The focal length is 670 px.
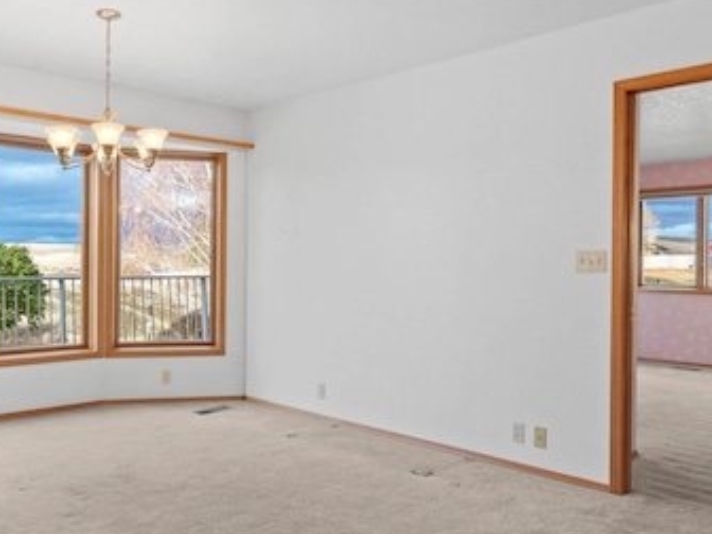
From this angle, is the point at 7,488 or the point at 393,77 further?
the point at 393,77

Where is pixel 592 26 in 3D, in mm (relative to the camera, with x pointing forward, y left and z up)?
(3877, -1285, 1327)

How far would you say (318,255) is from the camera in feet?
17.5

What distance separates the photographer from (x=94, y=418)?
4.97 metres

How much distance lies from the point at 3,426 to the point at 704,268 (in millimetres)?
8232

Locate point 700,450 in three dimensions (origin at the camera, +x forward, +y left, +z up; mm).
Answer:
(4665, -2239, -1208)

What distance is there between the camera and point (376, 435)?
4.80 metres

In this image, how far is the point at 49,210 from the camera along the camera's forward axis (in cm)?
533

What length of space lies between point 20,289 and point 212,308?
5.28 ft

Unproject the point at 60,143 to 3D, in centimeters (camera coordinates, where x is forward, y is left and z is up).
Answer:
(350, 160, 67)

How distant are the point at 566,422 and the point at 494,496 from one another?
0.66m

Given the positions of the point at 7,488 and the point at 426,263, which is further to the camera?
the point at 426,263

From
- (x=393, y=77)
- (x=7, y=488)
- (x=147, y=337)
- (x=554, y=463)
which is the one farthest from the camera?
(x=147, y=337)

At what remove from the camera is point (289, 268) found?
557 centimetres

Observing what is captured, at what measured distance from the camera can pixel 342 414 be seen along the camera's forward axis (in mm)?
5153

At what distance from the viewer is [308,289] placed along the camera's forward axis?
5419 millimetres

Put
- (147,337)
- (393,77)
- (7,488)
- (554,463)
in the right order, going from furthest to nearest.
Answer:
(147,337), (393,77), (554,463), (7,488)

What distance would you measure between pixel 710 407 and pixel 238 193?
448 centimetres

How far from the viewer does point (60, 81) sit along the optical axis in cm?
479

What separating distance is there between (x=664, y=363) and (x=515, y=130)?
5.88m

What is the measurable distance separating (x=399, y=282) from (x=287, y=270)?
120 cm

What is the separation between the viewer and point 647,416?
225 inches
